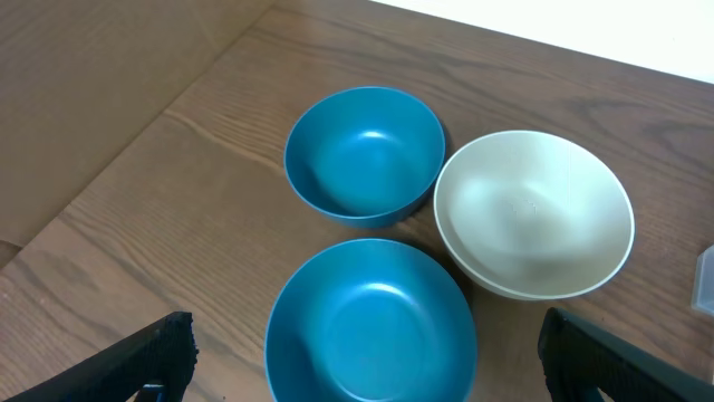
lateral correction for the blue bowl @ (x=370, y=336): right by 0.4 inches
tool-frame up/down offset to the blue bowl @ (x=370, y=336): down by 7.5 inches
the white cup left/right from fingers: right by 7.3 inches
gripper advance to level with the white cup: 10.6 inches
